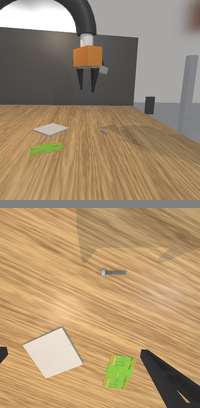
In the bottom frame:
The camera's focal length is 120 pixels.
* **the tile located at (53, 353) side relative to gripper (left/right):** left
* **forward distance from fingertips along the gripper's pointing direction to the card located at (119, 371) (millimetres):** 145
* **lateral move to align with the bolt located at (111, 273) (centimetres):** right by 4.8
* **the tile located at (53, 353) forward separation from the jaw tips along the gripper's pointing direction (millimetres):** 142
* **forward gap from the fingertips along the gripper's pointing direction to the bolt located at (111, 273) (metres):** 0.144
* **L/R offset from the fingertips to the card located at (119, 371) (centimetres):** right by 7.7
